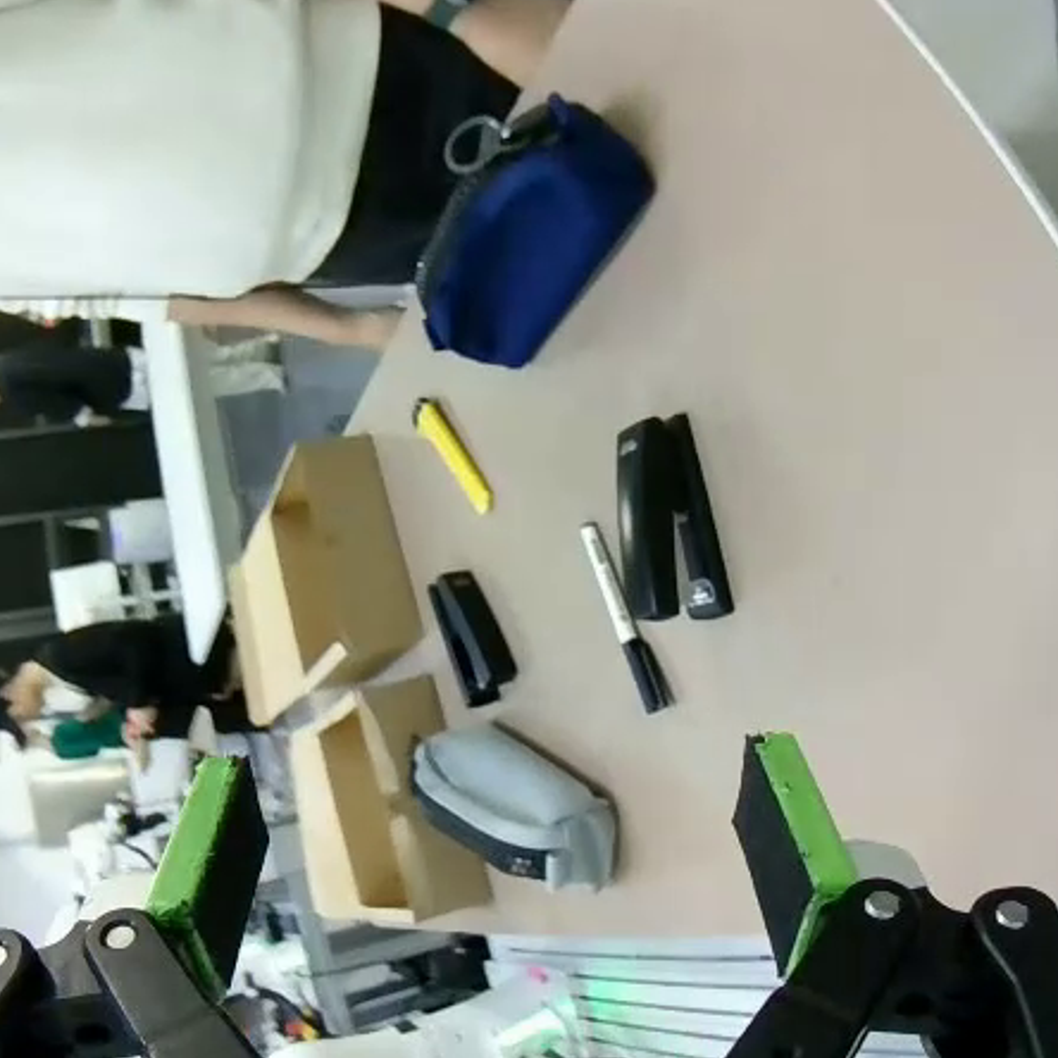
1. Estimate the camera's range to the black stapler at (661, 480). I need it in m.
0.485 meters.
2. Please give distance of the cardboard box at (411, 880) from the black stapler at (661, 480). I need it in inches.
19.8 inches.
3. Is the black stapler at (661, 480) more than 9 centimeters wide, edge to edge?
No.
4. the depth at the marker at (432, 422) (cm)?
78.3 centimeters.
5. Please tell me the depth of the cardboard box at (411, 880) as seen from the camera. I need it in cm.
79.9 centimeters.
